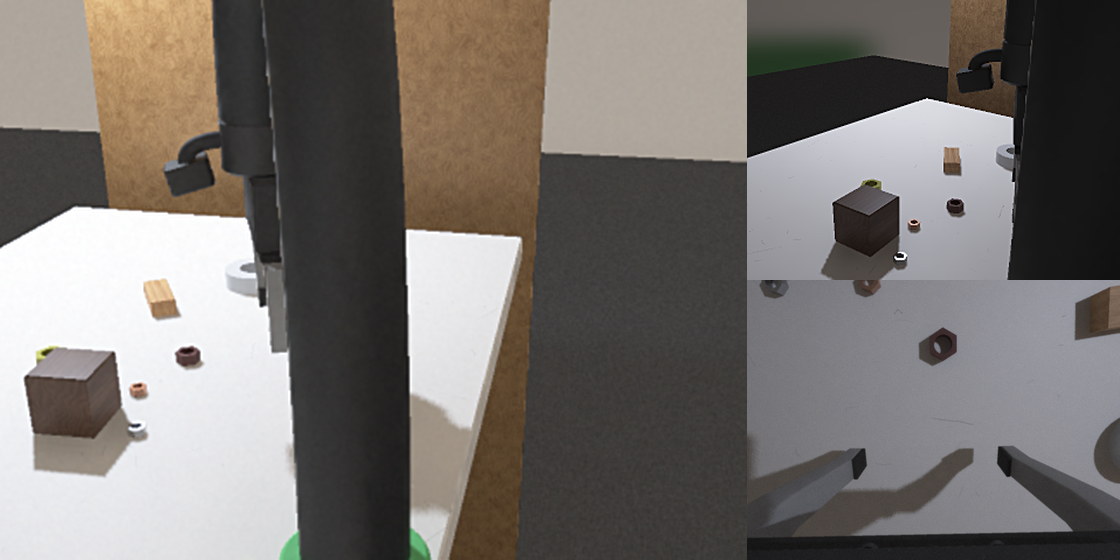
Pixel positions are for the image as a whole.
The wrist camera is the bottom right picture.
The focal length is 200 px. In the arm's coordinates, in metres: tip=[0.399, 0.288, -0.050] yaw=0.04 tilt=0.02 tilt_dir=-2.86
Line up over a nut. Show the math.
Nut: pixel (946, 335)
Going straight down, the gripper lands at: (932, 441)
Gap right in the image ~ 0.011 m
Gap up in the image ~ 0.082 m
Image right, in the arm's axes = (cos(yaw), sin(yaw)) = (cos(0.04), sin(0.04)) = (0.999, 0.040)
Image up, in the arm's axes = (-sin(yaw), cos(yaw)) = (-0.040, 0.999)
Move = gap right * image right + gap up * image up = 0.011 * (0.999, 0.040) + 0.082 * (-0.040, 0.999) = (0.008, 0.082) m
New position = tip + move = (0.399, 0.288) + (0.008, 0.082) = (0.407, 0.370) m
Length of the move = sqrt(0.008**2 + 0.082**2) = 0.082 m
Lined up to begin with (within 0.02 m)? 0.082 >= 0.02, so no
